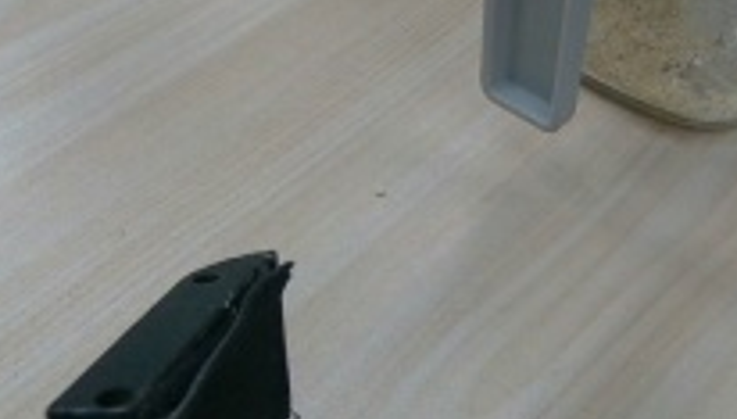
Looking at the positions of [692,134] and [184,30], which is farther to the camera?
[184,30]

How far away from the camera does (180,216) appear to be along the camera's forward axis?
19.2 centimetres

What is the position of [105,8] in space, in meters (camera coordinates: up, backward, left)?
(0.059, -0.246, 0.076)

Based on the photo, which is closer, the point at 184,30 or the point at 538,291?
the point at 538,291

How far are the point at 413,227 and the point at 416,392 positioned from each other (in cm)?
4.2

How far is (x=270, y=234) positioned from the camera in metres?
0.186

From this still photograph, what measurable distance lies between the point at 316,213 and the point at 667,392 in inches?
3.53

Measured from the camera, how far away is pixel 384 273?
0.575 feet

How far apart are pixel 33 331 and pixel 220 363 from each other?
11.3 centimetres

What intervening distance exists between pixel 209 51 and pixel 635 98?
4.68 inches

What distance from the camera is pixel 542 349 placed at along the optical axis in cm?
15.8

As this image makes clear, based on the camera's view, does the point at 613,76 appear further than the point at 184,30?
No

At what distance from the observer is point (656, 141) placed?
191 mm

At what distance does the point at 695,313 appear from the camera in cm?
15.8

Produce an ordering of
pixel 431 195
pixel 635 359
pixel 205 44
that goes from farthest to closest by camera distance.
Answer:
1. pixel 205 44
2. pixel 431 195
3. pixel 635 359

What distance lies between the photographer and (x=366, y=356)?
6.39 inches

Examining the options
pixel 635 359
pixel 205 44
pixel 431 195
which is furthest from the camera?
pixel 205 44

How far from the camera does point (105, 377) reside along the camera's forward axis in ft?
0.238

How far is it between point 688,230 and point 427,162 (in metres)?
0.066

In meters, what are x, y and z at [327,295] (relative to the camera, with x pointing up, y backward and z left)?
(-0.019, -0.173, 0.008)

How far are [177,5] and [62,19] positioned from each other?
0.033 m

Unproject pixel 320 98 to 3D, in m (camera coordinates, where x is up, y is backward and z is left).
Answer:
(0.029, -0.213, 0.012)

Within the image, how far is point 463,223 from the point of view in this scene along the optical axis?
7.14 inches
